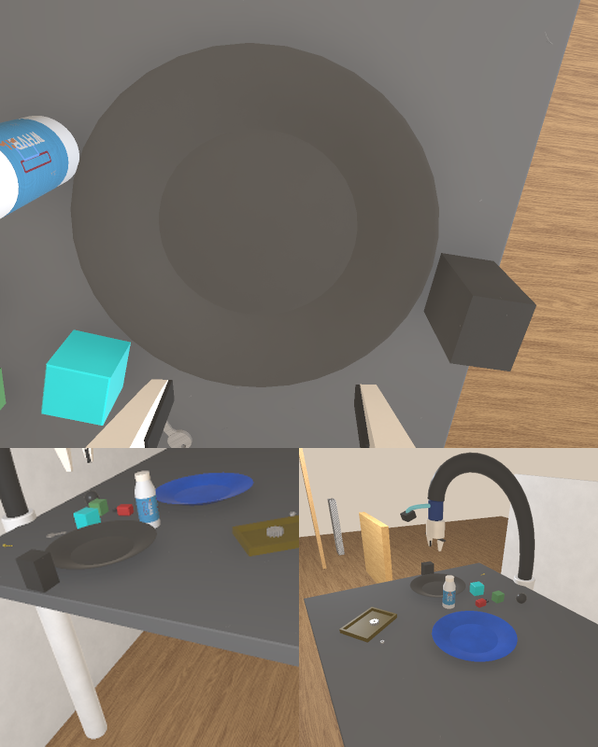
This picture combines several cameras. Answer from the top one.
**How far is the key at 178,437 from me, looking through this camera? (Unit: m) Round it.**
approximately 0.36 m

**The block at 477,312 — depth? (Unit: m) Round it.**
approximately 0.26 m

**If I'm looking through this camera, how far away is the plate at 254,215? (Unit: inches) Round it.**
approximately 12 in

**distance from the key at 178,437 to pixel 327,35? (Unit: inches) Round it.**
approximately 12 in

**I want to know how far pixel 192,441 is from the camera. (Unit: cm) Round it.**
approximately 36 cm

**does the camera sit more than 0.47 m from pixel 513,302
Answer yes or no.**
no

